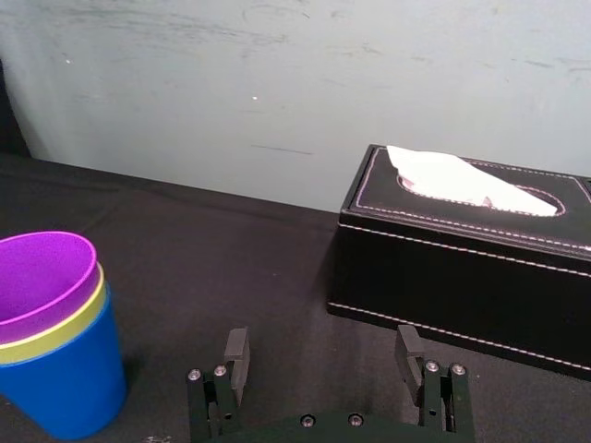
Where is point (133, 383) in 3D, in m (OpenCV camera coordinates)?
(-0.107, 0.100, 0.232)

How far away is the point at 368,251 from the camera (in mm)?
243

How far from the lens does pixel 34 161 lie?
1.617 ft

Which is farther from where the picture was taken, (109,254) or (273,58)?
(273,58)

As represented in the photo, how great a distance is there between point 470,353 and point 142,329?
0.24 m

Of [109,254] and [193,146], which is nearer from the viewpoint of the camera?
[109,254]

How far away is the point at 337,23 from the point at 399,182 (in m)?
0.38

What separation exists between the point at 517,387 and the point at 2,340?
0.29 m

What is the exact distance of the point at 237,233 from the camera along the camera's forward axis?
37.2 centimetres

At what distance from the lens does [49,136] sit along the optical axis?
32.77 inches

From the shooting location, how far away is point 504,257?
0.708ft

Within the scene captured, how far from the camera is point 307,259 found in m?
0.34

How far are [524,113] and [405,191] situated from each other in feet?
1.29

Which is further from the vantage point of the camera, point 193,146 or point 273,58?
point 193,146

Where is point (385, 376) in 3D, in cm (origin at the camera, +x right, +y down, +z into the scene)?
(5.8, 10.0, 24.4)

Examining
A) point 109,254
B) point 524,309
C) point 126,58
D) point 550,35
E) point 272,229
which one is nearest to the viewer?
point 524,309

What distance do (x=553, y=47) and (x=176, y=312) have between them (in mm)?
563

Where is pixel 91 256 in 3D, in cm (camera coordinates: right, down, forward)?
(-9.8, 1.4, 17.2)

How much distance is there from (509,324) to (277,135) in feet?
1.68

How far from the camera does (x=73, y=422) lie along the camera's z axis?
19.0 cm

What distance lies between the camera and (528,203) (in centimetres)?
24.6

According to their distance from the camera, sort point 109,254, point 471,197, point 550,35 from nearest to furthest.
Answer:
1. point 471,197
2. point 109,254
3. point 550,35

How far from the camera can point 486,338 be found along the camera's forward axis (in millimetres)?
253
